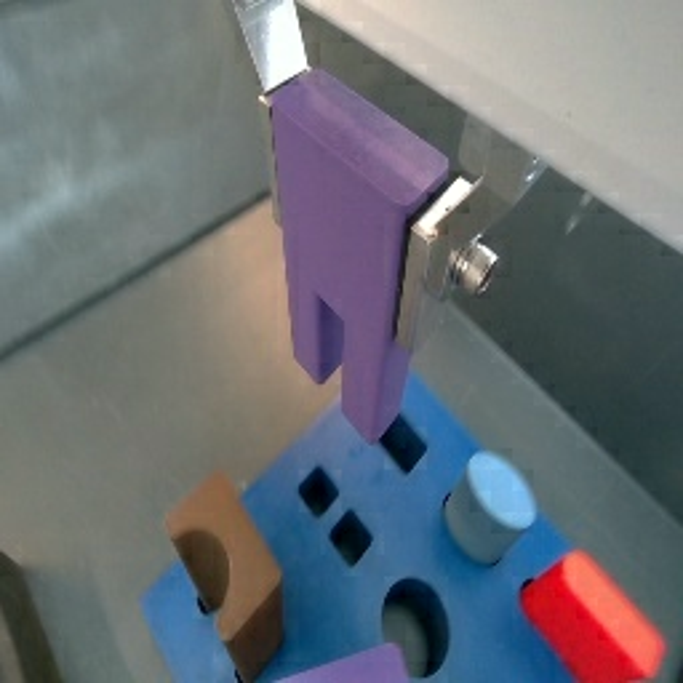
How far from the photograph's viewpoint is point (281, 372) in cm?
39.3

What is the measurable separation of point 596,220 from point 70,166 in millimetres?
475

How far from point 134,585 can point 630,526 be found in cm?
40.0

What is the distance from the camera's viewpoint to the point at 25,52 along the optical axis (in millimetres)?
381

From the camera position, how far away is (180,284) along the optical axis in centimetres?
43.3

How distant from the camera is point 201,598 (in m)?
0.251

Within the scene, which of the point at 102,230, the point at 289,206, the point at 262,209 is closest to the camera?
the point at 289,206

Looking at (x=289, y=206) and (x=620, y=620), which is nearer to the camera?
(x=289, y=206)

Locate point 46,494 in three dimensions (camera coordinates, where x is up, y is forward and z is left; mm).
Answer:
(-90, 322, 224)

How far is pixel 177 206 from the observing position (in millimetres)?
452

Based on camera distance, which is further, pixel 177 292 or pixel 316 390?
pixel 177 292

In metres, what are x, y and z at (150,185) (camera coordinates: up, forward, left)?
(0.124, 0.437, 0.193)

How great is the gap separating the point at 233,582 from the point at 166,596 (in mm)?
115

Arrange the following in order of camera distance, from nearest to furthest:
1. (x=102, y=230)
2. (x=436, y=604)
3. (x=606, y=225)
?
(x=436, y=604), (x=606, y=225), (x=102, y=230)

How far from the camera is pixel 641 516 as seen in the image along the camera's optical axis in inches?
14.02

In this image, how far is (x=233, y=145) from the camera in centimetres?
48.5

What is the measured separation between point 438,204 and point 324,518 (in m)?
0.213

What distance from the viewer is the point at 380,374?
148 mm

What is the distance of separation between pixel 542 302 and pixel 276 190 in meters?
0.323

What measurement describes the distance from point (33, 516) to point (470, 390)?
377 millimetres

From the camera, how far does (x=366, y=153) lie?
4.50 inches

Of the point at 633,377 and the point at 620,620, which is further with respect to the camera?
the point at 633,377

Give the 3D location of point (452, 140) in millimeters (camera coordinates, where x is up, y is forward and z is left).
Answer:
(142, 390, -111)
